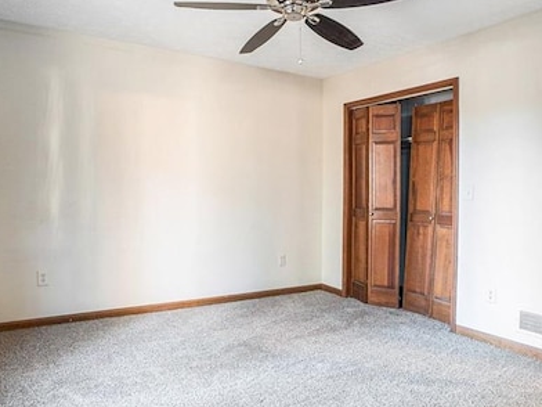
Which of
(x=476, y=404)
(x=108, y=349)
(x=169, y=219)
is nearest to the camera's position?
(x=476, y=404)

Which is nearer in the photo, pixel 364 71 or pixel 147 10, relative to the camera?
pixel 147 10

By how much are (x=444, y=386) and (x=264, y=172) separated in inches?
109

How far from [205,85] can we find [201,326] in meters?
2.25

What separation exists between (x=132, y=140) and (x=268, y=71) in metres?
1.66

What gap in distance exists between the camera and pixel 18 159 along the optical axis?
11.7 ft

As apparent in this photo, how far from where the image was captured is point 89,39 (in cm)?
384

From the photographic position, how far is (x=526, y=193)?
3.30 metres

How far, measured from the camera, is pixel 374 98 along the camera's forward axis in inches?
180

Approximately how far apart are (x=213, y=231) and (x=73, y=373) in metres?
2.02

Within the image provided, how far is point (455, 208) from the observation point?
3791mm

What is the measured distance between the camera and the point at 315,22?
2731 mm

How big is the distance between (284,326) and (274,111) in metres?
2.25

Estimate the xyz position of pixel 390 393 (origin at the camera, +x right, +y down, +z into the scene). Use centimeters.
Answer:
(65, 104, 256)

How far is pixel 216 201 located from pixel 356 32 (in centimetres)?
202

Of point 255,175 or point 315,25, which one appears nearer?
point 315,25

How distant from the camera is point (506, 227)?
135 inches

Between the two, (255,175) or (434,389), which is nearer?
(434,389)

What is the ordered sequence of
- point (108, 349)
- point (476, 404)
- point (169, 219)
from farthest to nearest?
point (169, 219) → point (108, 349) → point (476, 404)

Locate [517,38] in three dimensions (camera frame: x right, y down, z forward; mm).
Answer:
(1762, -1182, 3338)

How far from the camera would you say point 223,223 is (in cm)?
460

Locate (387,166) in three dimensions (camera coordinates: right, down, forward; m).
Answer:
(1.15, -0.36, 4.61)

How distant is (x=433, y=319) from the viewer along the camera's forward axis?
13.6 ft
